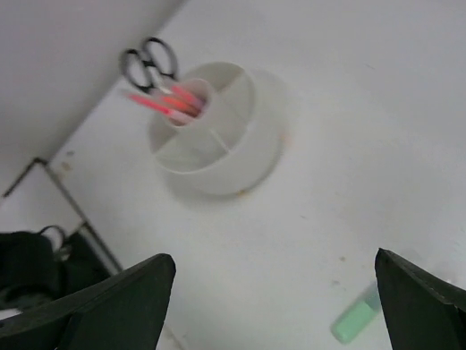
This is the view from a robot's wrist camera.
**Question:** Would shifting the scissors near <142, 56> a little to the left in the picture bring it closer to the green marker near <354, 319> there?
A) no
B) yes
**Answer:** A

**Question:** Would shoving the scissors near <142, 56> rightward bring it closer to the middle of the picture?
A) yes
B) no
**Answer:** A

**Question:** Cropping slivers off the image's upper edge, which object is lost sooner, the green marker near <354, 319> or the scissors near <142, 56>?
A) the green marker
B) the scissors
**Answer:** B

